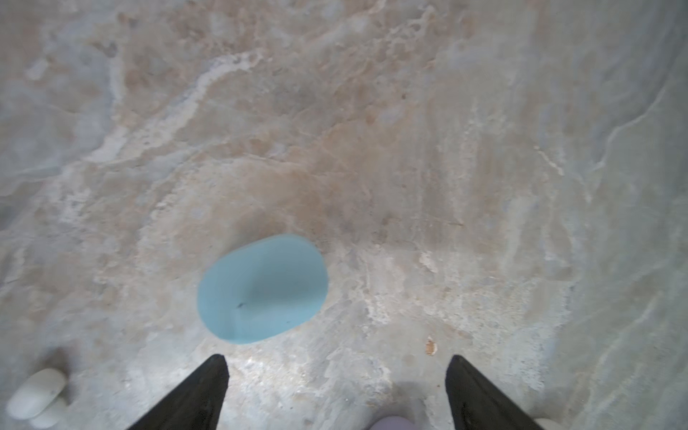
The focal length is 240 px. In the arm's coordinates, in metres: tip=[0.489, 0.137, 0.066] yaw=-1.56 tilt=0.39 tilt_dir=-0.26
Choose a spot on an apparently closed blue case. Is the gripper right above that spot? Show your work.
Apparently closed blue case: pixel (262, 288)
Spot straight below the gripper: (320, 318)
Offset right in the image ≈ -0.027 m
Offset up in the image ≈ 0.026 m
Image right, in the arm's axes = (cos(yaw), sin(yaw)) = (cos(-1.56), sin(-1.56)) = (0.011, -1.000)
Image up, in the arm's axes = (-sin(yaw), cos(yaw)) = (1.000, 0.011)
Move = offset right × image right + offset up × image up = -0.027 × (0.011, -1.000) + 0.026 × (1.000, 0.011) = (0.026, 0.027) m
New position = tip + move = (0.489, 0.137) + (0.026, 0.027) = (0.515, 0.164) m
Length of the move = √(0.026² + 0.027²) = 0.037 m
Lined up (within 0.02 m)? 0.037 ≥ 0.02, so no
